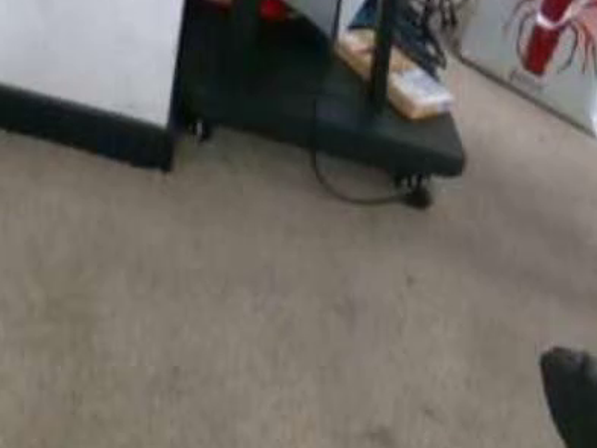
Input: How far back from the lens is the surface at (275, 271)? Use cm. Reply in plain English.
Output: The surface at (275, 271) appears at a camera distance of 91.7 centimetres.
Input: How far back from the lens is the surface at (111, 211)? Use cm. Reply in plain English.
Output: Measured from the camera, the surface at (111, 211) is 89.8 centimetres away.
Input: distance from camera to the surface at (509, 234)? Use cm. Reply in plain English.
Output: Looking through the camera, the surface at (509, 234) is about 115.9 centimetres away.
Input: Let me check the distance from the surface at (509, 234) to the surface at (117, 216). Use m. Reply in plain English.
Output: As the crow flies, the surface at (509, 234) to the surface at (117, 216) is 0.591 metres.
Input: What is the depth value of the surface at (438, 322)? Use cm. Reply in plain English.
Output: The z-distance from the camera to the surface at (438, 322) is 94.6 centimetres.
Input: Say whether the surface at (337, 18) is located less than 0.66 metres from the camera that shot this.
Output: No.
